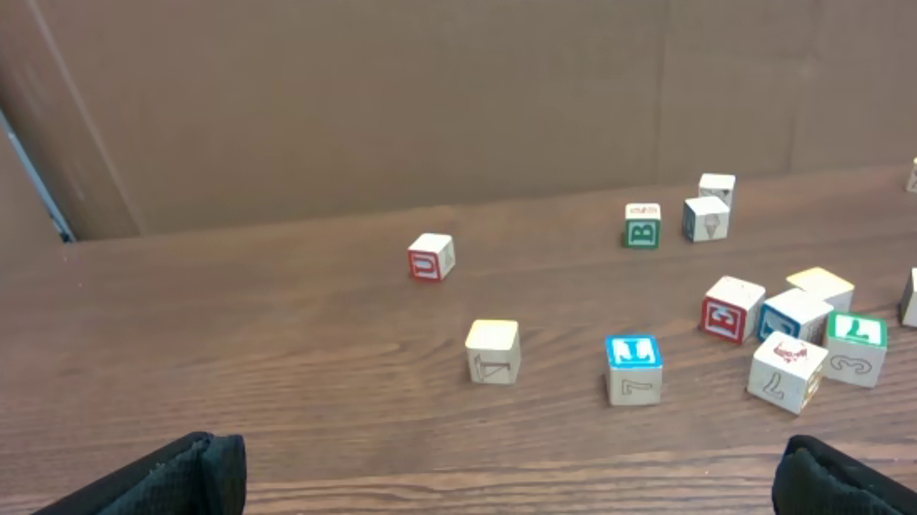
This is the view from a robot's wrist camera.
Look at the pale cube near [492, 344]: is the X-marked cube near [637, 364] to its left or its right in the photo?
Right
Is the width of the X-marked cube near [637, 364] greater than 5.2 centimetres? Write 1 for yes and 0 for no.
0
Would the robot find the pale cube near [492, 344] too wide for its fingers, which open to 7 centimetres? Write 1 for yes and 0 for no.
0
